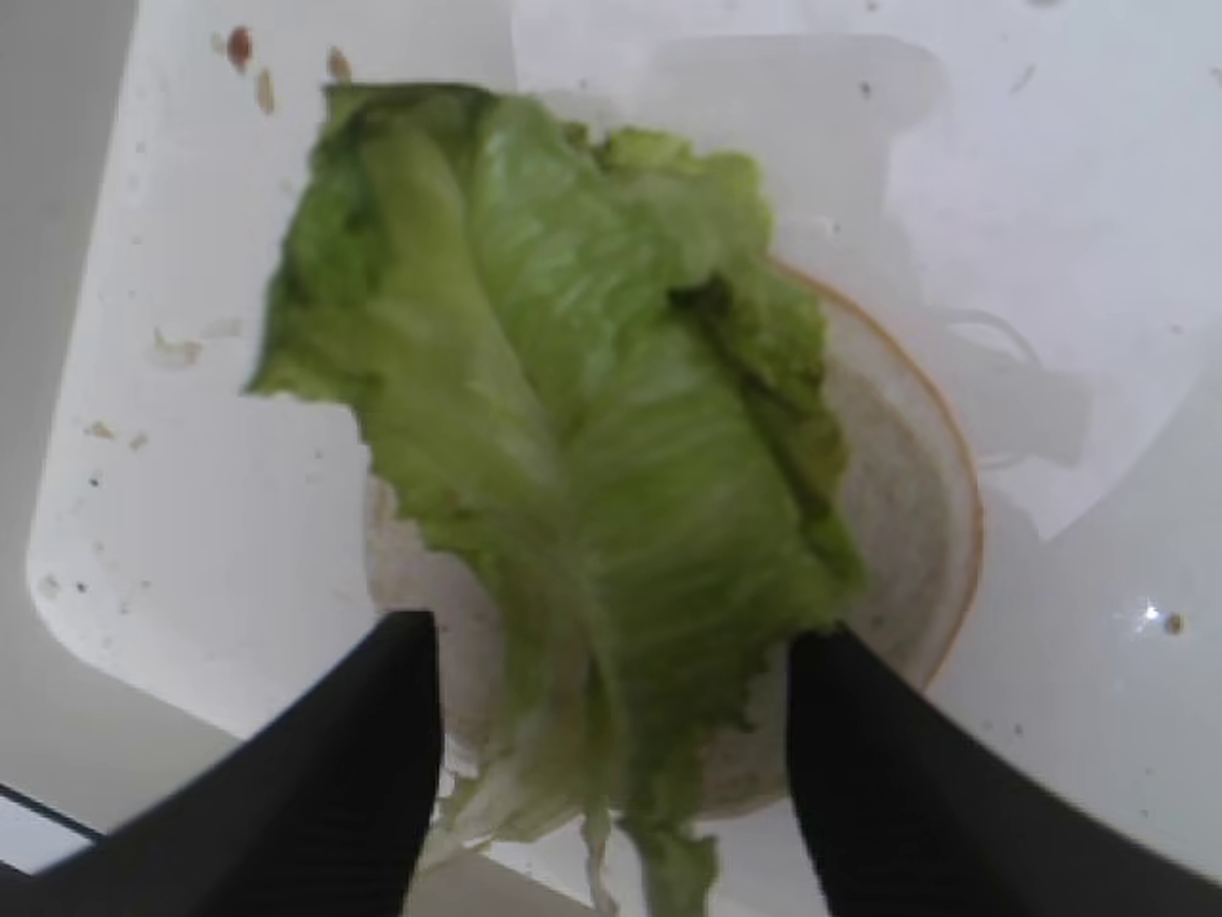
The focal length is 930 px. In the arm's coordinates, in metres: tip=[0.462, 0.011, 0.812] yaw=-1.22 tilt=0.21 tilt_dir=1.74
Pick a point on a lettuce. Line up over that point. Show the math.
Lettuce: at (569, 352)
Spot straight below the gripper: (658, 559)
Offset right in the picture ≈ -0.005 m
Offset up in the picture ≈ 0.044 m
Picture right, in the arm's axes = (cos(yaw), sin(yaw)) = (cos(-1.22), sin(-1.22)) = (0.344, -0.939)
Picture up, in the arm's axes = (-sin(yaw), cos(yaw)) = (0.939, 0.344)
Move = offset right · picture right + offset up · picture up = -0.005 · (0.344, -0.939) + 0.044 · (0.939, 0.344) = (0.040, 0.020) m
New position = tip + move = (0.462, 0.011) + (0.040, 0.020) = (0.502, 0.031) m
Distance to move = √(0.040² + 0.020²) = 0.045 m
Lined up to begin with (within 0.02 m)? 0.045 ≥ 0.02, so no
